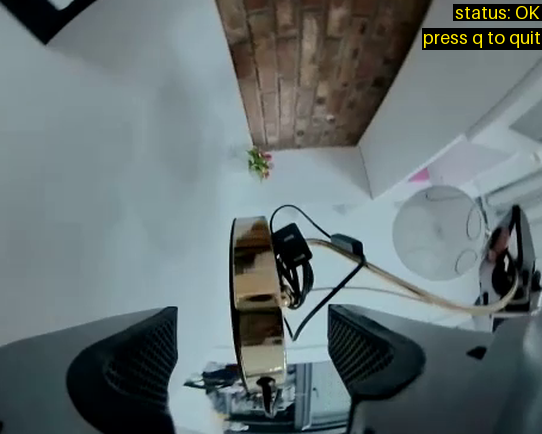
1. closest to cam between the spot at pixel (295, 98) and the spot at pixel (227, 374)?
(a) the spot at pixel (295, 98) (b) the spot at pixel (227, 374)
a
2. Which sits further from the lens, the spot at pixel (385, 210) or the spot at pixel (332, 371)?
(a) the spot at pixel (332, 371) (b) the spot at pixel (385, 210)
a
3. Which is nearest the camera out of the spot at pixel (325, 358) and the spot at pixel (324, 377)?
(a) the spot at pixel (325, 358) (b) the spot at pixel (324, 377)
a
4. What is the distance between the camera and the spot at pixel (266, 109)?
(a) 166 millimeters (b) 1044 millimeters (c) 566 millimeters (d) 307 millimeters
c
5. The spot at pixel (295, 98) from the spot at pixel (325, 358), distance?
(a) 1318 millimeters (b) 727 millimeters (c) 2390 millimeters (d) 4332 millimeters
a
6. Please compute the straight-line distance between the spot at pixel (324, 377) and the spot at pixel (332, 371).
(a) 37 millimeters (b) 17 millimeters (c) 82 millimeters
c
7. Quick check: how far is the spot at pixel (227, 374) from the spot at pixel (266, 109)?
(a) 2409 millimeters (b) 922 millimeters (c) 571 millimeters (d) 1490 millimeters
d
